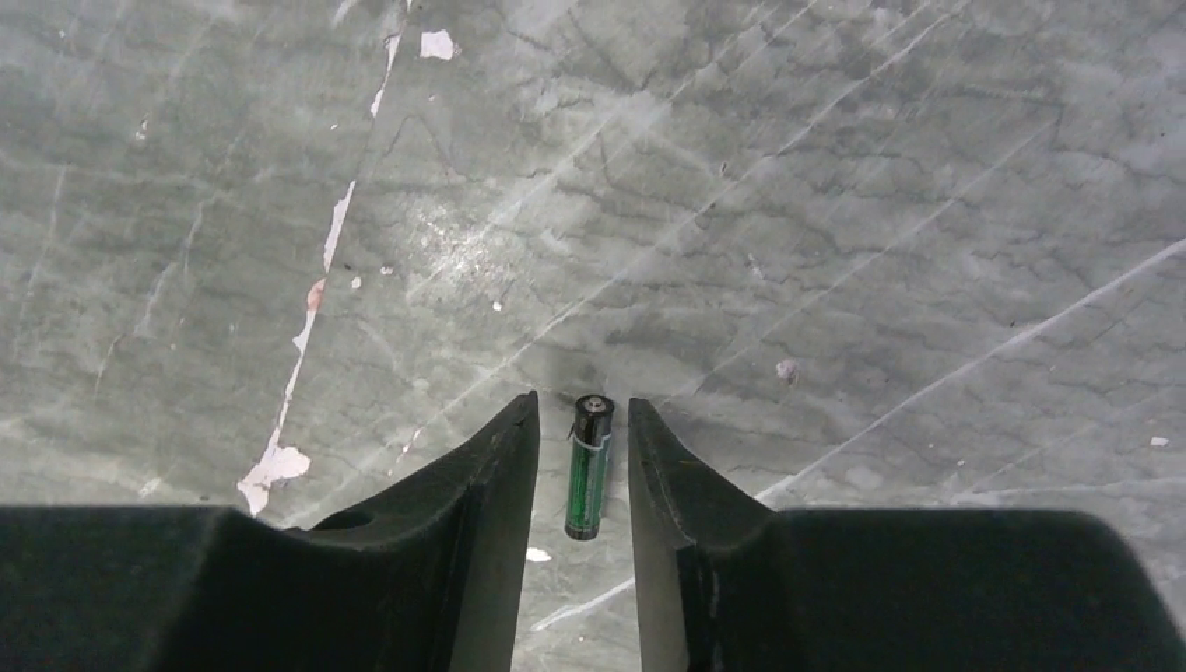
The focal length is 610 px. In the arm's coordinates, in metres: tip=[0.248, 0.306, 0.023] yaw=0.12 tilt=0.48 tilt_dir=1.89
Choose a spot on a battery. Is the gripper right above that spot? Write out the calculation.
Battery: pixel (595, 406)
Going straight down, the gripper lands at: (587, 386)
Offset right in the image: about 0.002 m
Offset up in the image: about -0.004 m
Image right, in the arm's axes = (cos(yaw), sin(yaw)) = (cos(0.12), sin(0.12)) = (0.993, 0.120)
Image up, in the arm's axes = (-sin(yaw), cos(yaw)) = (-0.120, 0.993)
Move = offset right * image right + offset up * image up = 0.002 * (0.993, 0.120) + (-0.004) * (-0.120, 0.993) = (0.002, -0.004) m
Target = tip + move = (0.248, 0.306) + (0.002, -0.004) = (0.250, 0.302) m
Length of the move = sqrt(0.002^2 + (-0.004)^2) = 0.004 m
Lined up (within 0.02 m)? 0.004 < 0.02, so yes
